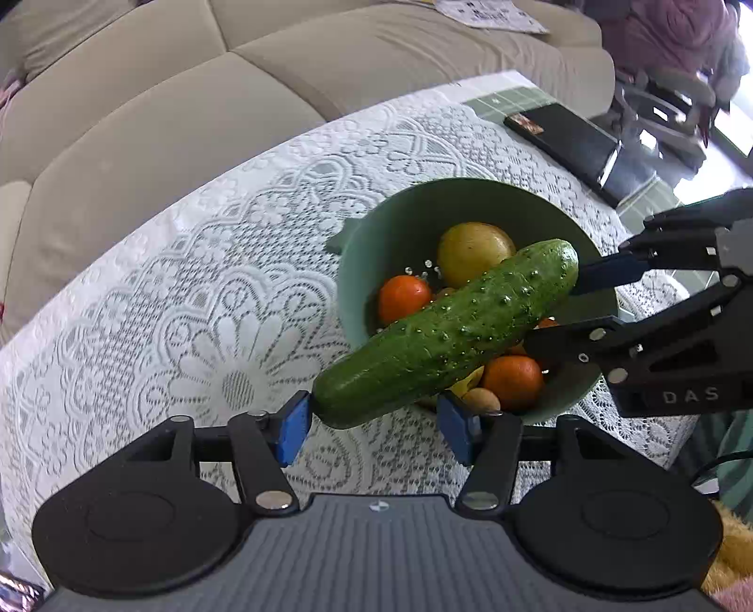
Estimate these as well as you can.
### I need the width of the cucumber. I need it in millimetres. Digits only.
34

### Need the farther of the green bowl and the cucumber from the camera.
green bowl

